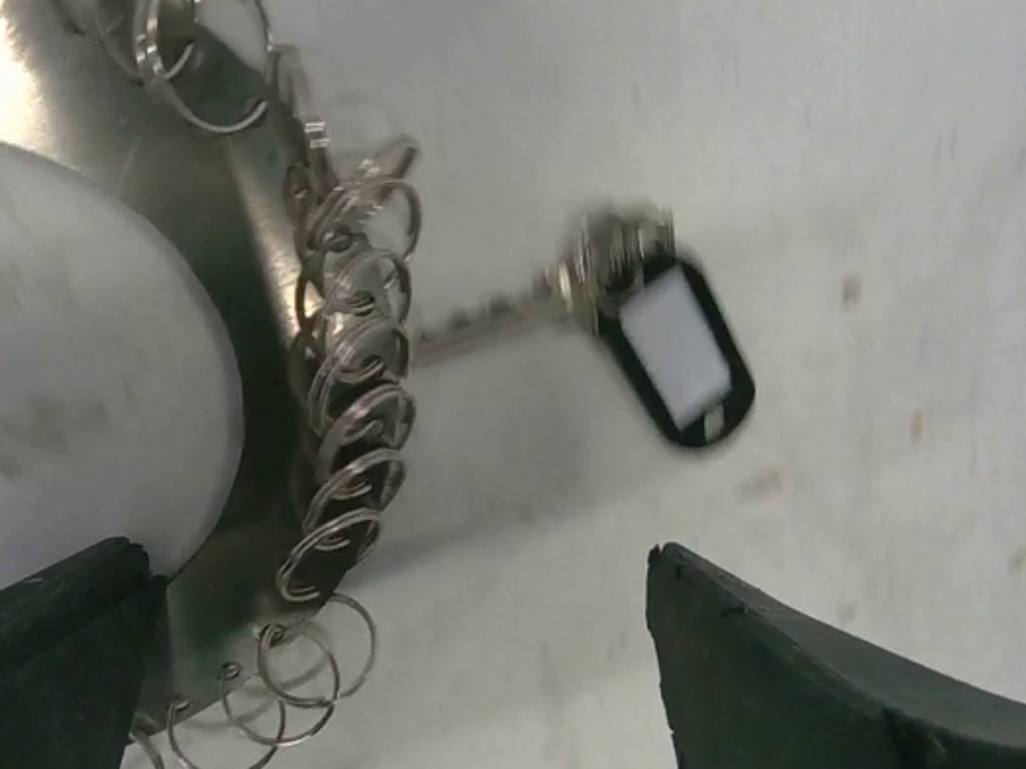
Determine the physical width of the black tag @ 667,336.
2.2 centimeters.
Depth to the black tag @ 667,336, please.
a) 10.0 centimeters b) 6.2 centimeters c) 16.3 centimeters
c)
